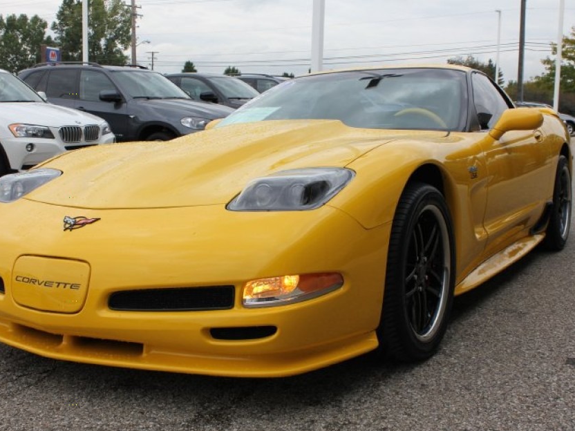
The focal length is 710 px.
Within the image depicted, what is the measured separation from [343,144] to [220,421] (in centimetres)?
130

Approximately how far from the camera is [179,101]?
32.0ft

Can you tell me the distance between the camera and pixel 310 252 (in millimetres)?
2265

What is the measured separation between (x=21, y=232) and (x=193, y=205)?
65 cm

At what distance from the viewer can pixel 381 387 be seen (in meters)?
2.53

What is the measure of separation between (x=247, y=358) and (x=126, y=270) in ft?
1.60

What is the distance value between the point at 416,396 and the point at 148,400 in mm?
925

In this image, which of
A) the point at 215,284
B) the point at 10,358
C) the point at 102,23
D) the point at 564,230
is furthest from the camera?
the point at 102,23

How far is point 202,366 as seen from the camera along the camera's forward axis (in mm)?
2285

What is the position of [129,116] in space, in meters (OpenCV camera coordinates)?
(-2.11, -1.32, 9.42)

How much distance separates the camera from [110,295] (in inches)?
90.9

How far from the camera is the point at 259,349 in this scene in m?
2.25

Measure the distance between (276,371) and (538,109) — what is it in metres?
2.65

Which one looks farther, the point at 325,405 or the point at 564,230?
the point at 564,230

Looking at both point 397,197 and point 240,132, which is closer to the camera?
point 397,197

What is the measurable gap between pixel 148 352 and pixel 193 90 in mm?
10879

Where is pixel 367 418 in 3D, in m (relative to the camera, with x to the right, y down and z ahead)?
(0.26, 0.66, 2.28)

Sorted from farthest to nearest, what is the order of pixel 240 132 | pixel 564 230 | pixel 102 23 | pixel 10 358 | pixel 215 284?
pixel 102 23 → pixel 564 230 → pixel 240 132 → pixel 10 358 → pixel 215 284

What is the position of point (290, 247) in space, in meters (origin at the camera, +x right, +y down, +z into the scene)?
(0.01, 0.10, 2.25)

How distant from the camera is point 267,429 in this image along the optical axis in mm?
2196

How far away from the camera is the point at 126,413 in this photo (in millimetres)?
2308

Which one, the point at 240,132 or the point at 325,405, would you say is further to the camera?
the point at 240,132

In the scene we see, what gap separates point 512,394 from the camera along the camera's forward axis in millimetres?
2462
